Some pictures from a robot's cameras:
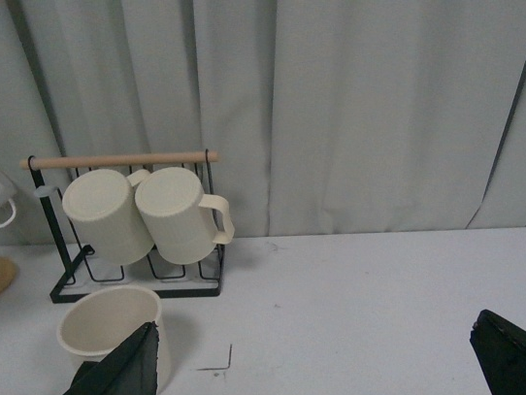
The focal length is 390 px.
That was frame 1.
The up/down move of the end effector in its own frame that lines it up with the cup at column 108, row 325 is 213 millimetres down.
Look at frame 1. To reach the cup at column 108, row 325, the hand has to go left.
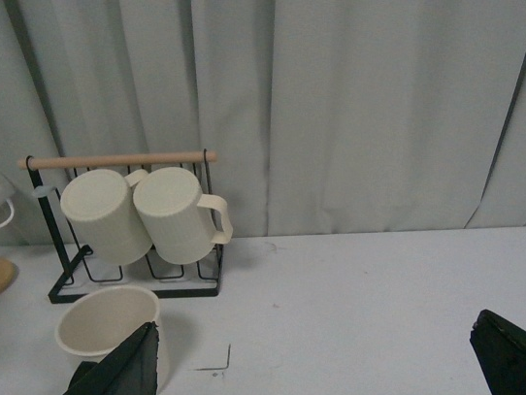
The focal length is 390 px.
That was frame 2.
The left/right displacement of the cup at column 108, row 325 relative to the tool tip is 177 millimetres to the left.
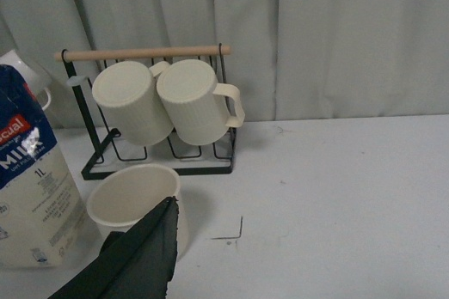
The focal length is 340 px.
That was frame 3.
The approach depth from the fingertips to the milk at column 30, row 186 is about 153 millimetres.
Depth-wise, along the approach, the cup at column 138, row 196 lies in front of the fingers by 232 millimetres.
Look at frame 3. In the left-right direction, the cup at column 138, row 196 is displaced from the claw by 172 millimetres to the left.
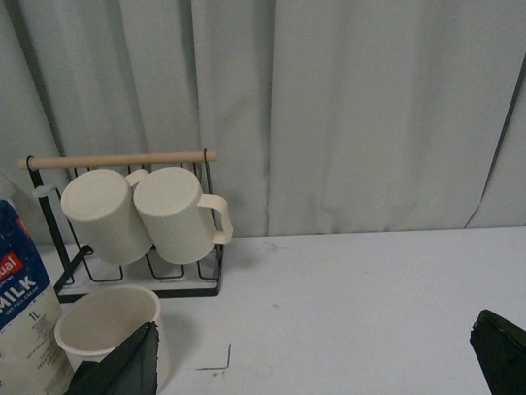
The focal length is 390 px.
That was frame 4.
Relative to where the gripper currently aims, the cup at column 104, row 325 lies 180 millimetres to the left and 211 millimetres down.
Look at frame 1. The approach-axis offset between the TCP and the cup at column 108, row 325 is 228 millimetres.
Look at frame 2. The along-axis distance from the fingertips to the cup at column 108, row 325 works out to 228 millimetres.
